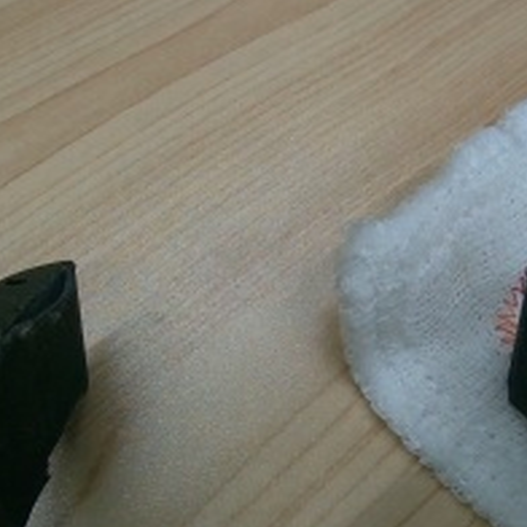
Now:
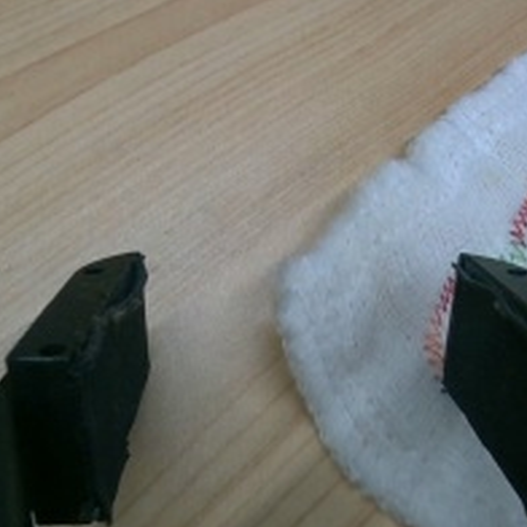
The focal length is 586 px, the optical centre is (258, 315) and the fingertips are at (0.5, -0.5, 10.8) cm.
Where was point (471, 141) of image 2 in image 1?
out of view
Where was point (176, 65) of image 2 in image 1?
[193, 95]
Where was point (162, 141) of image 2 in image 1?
[175, 178]
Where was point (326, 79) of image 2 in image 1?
[355, 103]
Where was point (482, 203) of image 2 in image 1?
out of view
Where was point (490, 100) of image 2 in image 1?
out of view
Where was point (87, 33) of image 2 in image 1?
[102, 65]
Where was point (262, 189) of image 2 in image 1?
[283, 225]
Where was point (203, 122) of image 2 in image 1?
[219, 156]
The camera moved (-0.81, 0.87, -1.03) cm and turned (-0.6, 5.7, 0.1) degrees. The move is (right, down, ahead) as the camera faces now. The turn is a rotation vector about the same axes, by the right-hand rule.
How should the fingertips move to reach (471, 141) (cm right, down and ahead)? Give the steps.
Same point in image 1: out of view, so can't triangulate
Depth by eye ≈ 14.1 cm
Right of the camera = (x - centre x) × depth / focal length = (471 - 258) × 14.1 / 586 = 5.1 cm
Down from the camera = (y - centre y) × depth / focal length = (141 - 315) × 14.1 / 586 = -4.2 cm
From the fingertips = (right, down, depth) - fingertips = (5.1, -4.2, 14.1) - (0.5, -0.5, 10.8) = (4.6, -3.7, 3.3) cm
Between the fingers? no
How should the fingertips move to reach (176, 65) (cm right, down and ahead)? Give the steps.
Same point in image 1: (193, 95)
Lens distortion: small
Corrected for the turn = (193, 95) rotated by (0.6, -5.7, -0.1) degrees = (132, 84)
Parallax in x = 132 - 176 = -44 px
Pixels from centre = 132 - 258 = -126 px
Depth = (focal length × move right - pixels from centre × move ahead) / parallax = (586 × (-0.81) - (-126) × (-1.03)) / (-44) = (-474.66 - 129.78) / (-44) = -604.44 / (-44) = 13.7 cm
Right of the camera = (x - centre x) × depth / focal length = (176 - 258) × 13.7 / 586 = -1.9 cm
Down from the camera = (y - centre y) × depth / focal length = (65 - 315) × 13.7 / 586 = -5.8 cm
From the fingertips = (right, down, depth) - fingertips = (-1.9, -5.8, 13.7) - (0.5, -0.5, 10.8) = (-2.4, -5.3, 2.9) cm
Between the fingers? no
